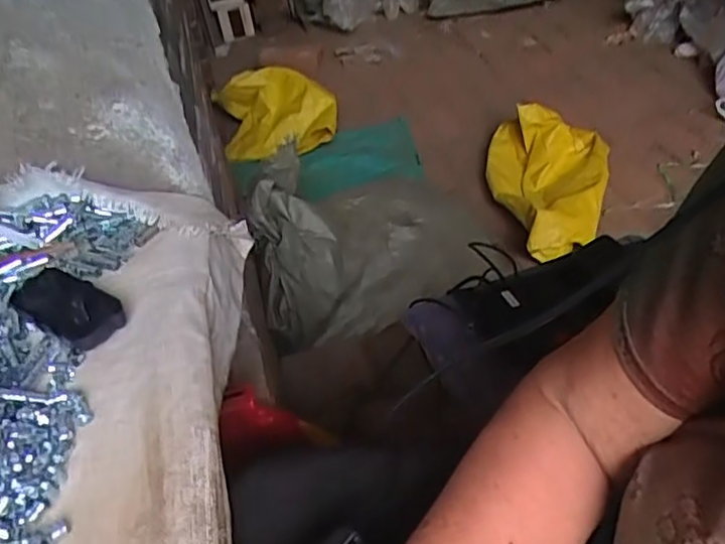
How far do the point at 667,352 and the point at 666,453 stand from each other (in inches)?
2.33

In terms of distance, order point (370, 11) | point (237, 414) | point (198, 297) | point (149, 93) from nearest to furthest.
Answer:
point (198, 297) < point (149, 93) < point (237, 414) < point (370, 11)

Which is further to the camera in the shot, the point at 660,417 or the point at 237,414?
the point at 237,414

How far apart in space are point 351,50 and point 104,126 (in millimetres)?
1702

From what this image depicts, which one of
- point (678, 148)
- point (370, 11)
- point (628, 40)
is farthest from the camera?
point (370, 11)

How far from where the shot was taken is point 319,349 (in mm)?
1239

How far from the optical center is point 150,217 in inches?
24.26

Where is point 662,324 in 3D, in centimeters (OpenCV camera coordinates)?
(14.3, 2.5, 30.0)

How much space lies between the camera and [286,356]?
1.208 meters

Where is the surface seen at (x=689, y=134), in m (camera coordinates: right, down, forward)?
(0.904, -0.380, 1.739)

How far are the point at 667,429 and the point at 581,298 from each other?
0.427m

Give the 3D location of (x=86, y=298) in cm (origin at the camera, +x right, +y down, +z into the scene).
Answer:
(-23.8, 2.3, 54.1)

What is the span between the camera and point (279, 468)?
0.434 metres

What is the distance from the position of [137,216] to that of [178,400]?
0.234 m

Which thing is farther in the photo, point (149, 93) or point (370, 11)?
point (370, 11)

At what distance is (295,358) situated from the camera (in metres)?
1.215

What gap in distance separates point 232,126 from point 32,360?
169.1 centimetres

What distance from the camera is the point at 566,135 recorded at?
161.6 centimetres

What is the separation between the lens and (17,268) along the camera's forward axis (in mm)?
595

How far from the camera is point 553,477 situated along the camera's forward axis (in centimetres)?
34.9

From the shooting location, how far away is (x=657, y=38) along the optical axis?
2080 millimetres

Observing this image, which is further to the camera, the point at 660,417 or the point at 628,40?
the point at 628,40

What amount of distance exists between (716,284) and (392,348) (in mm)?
1015
